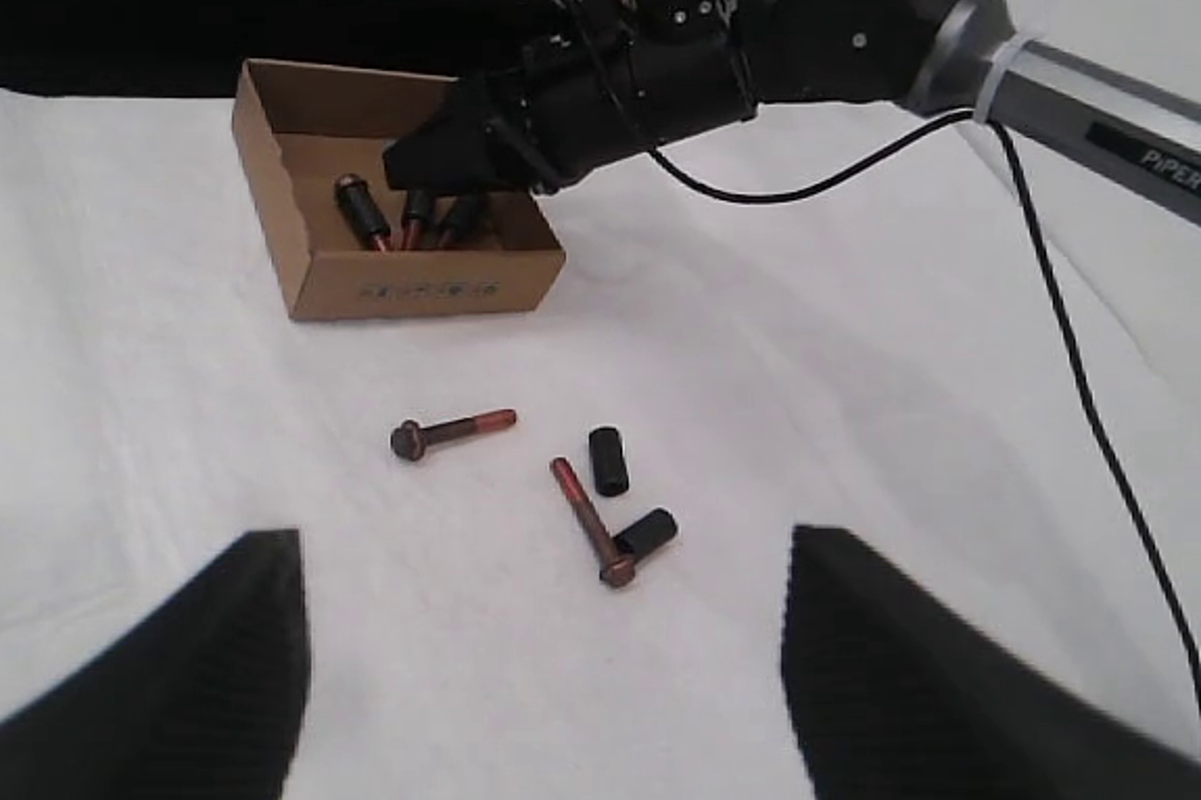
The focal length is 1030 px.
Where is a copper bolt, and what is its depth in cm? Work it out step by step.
Position in the image: (613, 562)
Endpoints: (568, 460), (623, 583)
Span in pixels = √((623 − 568)² + (583 − 460)²) = 135 px
True span ≈ 7.3 cm
Distance from the camera = focal length × true span ÷ span in pixels = 1030 × 7.3 ÷ 135 = 55.7 cm
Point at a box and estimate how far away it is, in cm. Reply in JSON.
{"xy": [312, 124], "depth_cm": 63.5}
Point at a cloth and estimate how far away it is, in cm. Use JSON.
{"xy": [99, 400], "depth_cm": 47.9}
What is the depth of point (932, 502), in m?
0.653
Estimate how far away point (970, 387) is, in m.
0.745
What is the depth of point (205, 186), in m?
0.585
